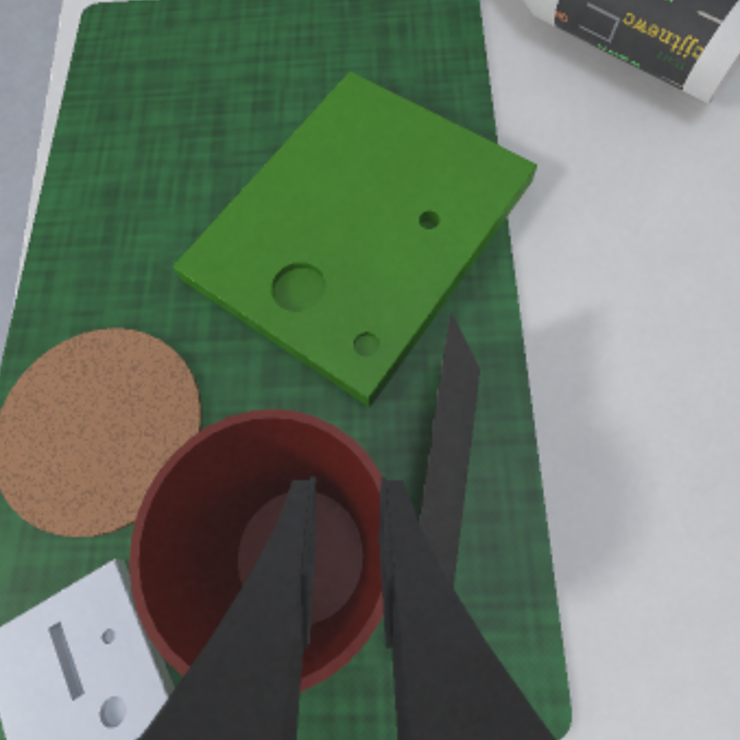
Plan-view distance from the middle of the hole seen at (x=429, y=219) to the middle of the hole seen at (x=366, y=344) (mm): 72
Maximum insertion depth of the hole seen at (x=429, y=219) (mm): 10
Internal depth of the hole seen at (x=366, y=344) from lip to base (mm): 4
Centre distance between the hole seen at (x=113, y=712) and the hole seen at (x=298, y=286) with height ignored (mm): 187
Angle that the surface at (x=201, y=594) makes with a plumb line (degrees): 9
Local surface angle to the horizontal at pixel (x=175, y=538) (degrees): 81
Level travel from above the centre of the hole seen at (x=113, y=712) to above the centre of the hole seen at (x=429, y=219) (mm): 246
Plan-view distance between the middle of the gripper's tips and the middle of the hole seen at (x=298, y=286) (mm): 127
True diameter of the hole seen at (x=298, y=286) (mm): 26
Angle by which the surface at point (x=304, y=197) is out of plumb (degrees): 90
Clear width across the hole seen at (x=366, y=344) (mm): 12
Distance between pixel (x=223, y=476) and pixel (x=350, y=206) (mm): 150
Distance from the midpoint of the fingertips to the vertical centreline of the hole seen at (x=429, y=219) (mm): 159
